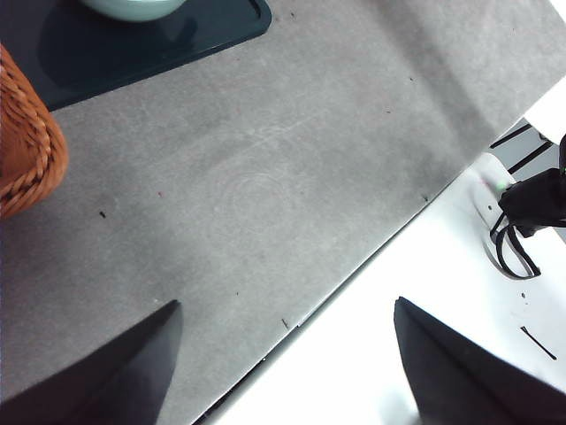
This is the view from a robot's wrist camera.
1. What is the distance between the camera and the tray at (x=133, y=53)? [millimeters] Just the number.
333
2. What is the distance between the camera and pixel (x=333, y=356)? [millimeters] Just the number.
328
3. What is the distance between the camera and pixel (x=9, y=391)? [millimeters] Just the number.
229
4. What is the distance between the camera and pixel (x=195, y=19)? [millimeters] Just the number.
374
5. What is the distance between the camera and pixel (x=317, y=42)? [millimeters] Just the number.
446
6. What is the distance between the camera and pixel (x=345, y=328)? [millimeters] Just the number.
342
